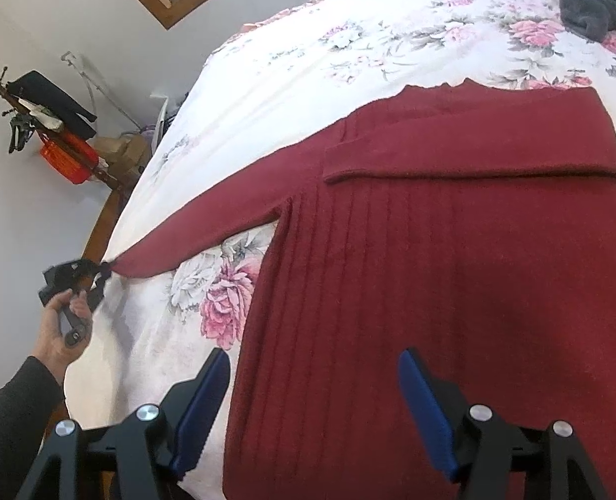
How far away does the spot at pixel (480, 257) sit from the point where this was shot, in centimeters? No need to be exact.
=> 26
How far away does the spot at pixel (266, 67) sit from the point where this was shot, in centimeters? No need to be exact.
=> 83
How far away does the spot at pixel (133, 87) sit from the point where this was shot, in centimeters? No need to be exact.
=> 201
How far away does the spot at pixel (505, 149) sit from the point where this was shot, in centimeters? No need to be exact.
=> 30
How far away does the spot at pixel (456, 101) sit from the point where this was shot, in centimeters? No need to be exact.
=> 38
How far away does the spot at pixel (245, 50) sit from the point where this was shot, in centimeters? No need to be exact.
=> 101
